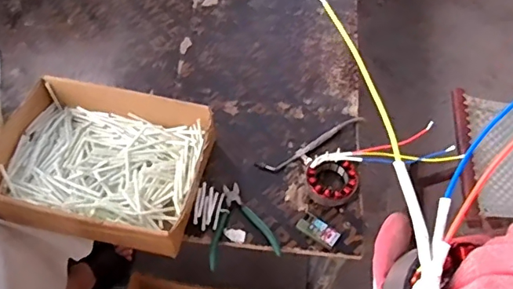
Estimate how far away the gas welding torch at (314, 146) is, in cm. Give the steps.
Edge pixels: (260, 170), (363, 120)
Real size across the view ≈ 20.9 cm
Apparent size = √((363 − 260)² + (170 − 120)²) = 114 px
Focal length ≈ 490 px
Distance = focal length × real size / apparent size = 490 × 20.9 / 114 = 89.8 cm
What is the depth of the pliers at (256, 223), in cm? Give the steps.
Edge pixels: (236, 184), (211, 270)
Real size across the view ≈ 14.7 cm
Apparent size = √((236 − 211)² + (270 − 184)²) = 90 px
Distance = focal length × real size / apparent size = 490 × 14.7 / 90 = 80.0 cm
